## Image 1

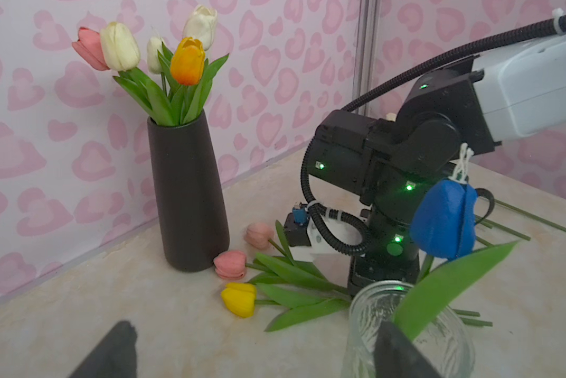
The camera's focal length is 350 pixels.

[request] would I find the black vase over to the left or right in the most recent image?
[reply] left
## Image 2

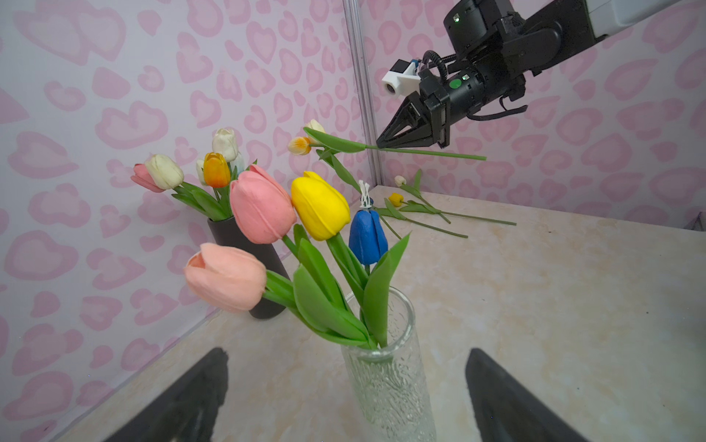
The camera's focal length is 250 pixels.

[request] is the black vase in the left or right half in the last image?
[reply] left
